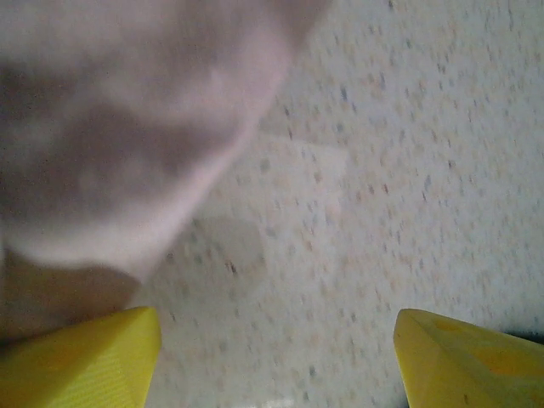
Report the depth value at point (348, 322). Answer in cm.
14.9
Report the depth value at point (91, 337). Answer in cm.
7.3
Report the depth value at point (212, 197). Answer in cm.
11.8
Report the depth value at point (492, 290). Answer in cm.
19.1
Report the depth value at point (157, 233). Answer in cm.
11.1
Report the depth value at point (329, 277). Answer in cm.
14.2
